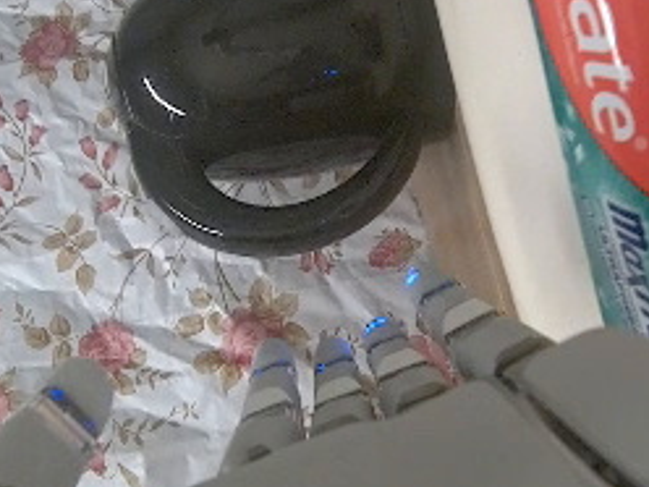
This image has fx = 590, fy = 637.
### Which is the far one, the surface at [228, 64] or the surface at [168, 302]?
As for the surface at [228, 64] and the surface at [168, 302], the farther away is the surface at [168, 302].

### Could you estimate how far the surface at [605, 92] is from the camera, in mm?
The surface at [605, 92] appears at a camera distance of 136 mm.

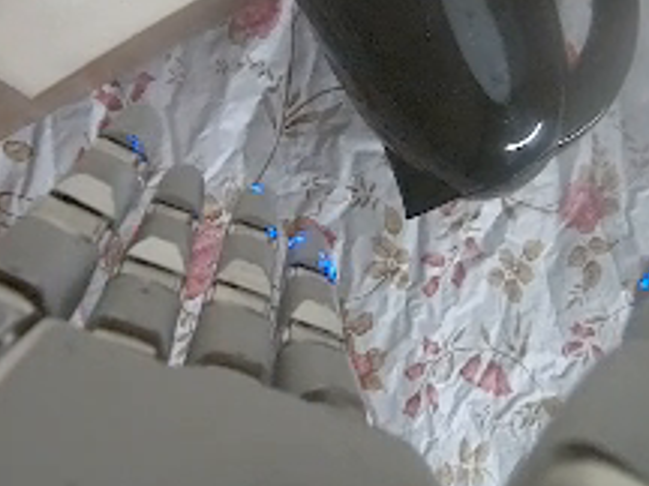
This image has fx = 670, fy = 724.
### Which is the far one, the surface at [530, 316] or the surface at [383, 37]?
As for the surface at [530, 316] and the surface at [383, 37], the farther away is the surface at [530, 316].

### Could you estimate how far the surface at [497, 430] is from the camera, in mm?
The surface at [497, 430] appears at a camera distance of 669 mm.

